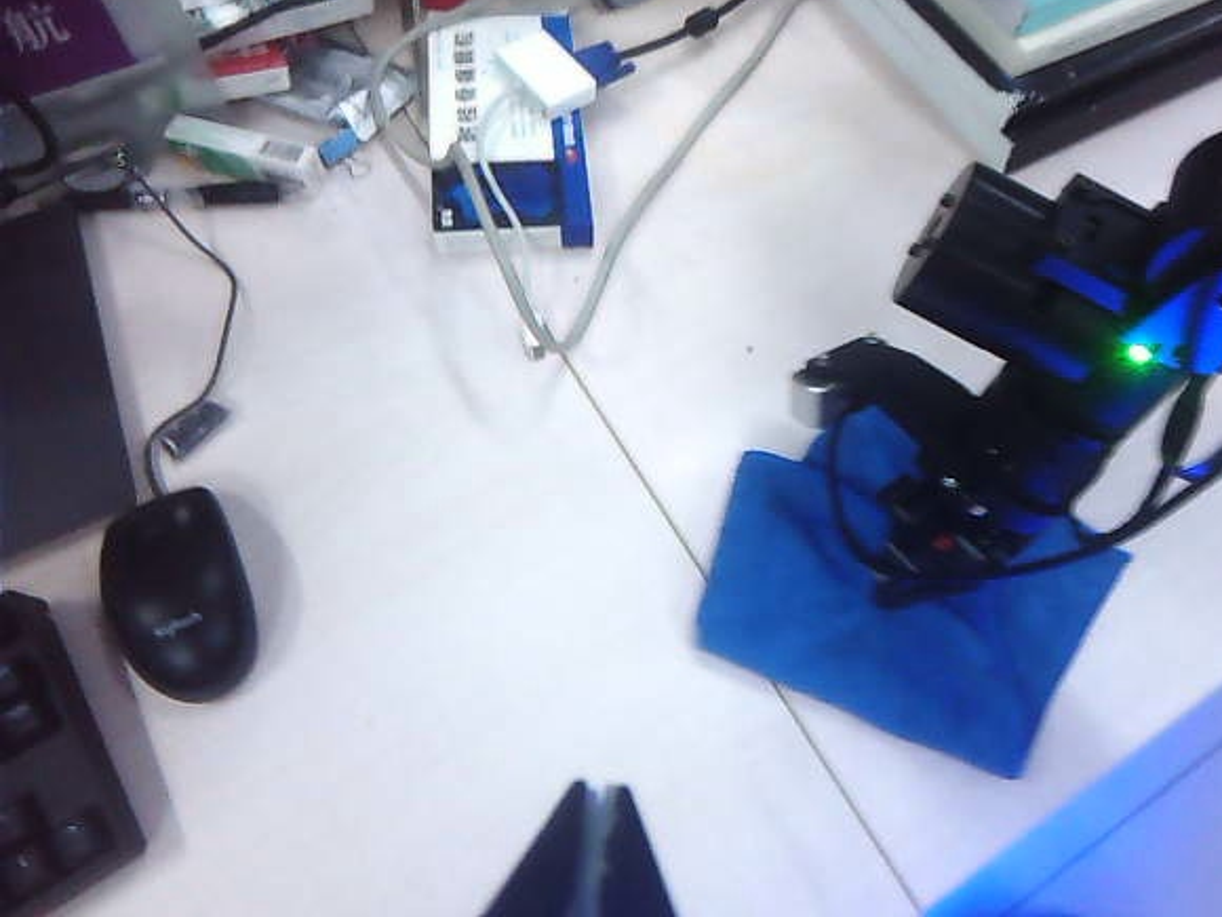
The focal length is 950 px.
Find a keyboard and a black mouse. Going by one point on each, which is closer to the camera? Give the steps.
Keyboard: at (68, 821), depth ~ 40.6 cm
Black mouse: at (175, 584), depth ~ 45.3 cm
Compare the depths: 40.6 < 45.3
Closer to the camera: keyboard
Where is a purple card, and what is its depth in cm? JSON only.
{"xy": [57, 32], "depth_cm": 51.5}
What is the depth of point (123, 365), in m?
0.544
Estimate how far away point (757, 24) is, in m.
0.711
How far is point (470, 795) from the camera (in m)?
0.447
